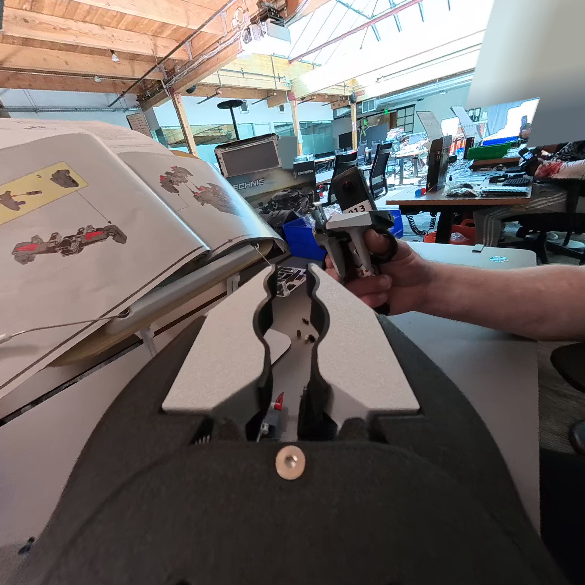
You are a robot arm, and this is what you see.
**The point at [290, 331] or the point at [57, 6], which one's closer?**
The point at [290, 331]

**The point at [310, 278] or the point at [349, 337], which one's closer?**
The point at [349, 337]

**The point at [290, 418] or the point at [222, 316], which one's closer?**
The point at [222, 316]

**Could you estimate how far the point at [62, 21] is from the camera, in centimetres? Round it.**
380cm

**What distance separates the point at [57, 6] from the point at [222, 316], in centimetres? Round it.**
637cm

